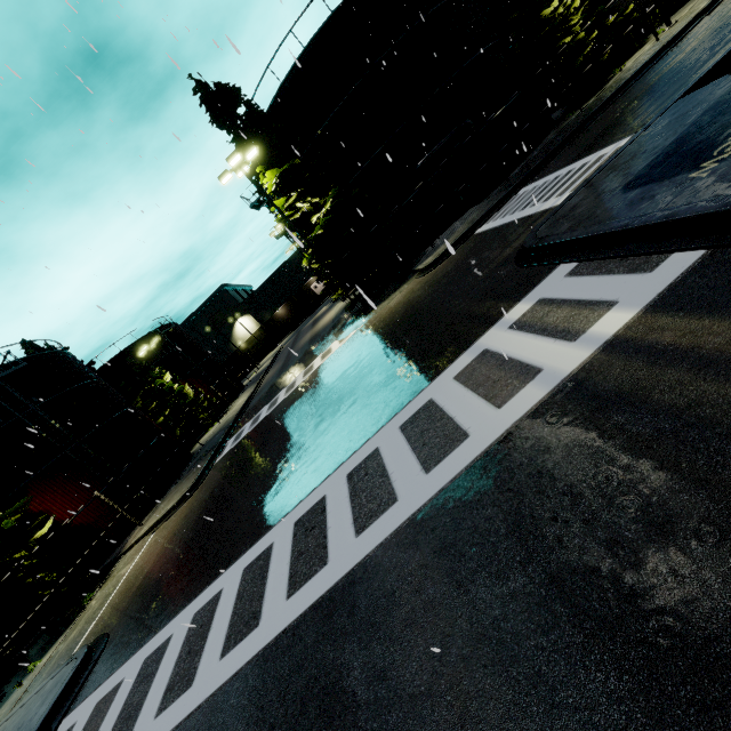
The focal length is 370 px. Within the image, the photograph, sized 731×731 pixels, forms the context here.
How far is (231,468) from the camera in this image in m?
15.6

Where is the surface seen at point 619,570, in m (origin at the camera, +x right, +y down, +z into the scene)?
(1.87, 1.51, 2.69)

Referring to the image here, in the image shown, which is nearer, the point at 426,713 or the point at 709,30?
the point at 426,713

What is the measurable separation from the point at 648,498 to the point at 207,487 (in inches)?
667

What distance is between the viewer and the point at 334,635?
4.22 metres

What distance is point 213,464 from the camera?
19.8 meters

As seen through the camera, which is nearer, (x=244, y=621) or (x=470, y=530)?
(x=470, y=530)

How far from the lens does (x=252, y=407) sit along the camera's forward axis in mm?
26797

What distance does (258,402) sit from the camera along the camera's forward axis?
2641 centimetres

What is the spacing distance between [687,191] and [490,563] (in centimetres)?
612

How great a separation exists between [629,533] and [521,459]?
1.41 meters

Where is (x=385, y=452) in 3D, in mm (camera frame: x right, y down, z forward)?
(366, 1601, 6695)

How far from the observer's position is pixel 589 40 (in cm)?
2167

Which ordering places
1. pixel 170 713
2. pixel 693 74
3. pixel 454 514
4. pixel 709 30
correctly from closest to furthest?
1. pixel 454 514
2. pixel 170 713
3. pixel 693 74
4. pixel 709 30

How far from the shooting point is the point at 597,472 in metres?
3.40

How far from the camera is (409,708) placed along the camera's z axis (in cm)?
302

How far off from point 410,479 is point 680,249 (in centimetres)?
487

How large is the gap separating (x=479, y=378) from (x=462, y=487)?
2.28 meters

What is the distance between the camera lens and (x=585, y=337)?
5.05 metres

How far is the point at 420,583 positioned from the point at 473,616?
30.7 inches

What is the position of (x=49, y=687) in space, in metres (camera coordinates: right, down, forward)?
(-8.39, 8.54, 9.71)

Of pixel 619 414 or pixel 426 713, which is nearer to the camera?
pixel 426 713

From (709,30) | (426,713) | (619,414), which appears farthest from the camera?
(709,30)
